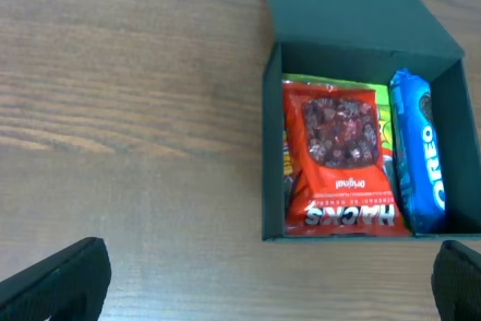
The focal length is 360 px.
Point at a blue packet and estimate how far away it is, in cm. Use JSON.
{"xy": [422, 192], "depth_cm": 34.9}
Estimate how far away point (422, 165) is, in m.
0.357
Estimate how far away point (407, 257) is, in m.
0.368
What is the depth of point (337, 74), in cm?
39.5
